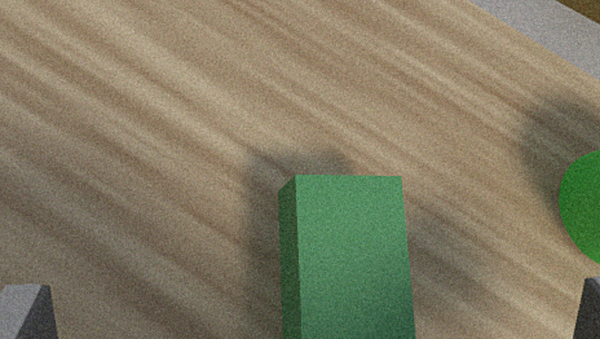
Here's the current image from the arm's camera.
Operator: Answer this for the image: the spot at (506, 146) closer to the camera than the block at (347, 303)? (Y/N)
Robot: N
Operator: i need the depth for the spot at (495, 274)
Robot: Relative to the camera, the spot at (495, 274) sits at a depth of 5.6 inches.
Operator: From this vantage point, how far off is the spot at (535, 324)?
Robot: The spot at (535, 324) sits 5.6 inches from the camera.
Operator: What's the depth of the spot at (395, 208) in this frame?
Robot: In this image, the depth of the spot at (395, 208) is roughly 4.8 inches.
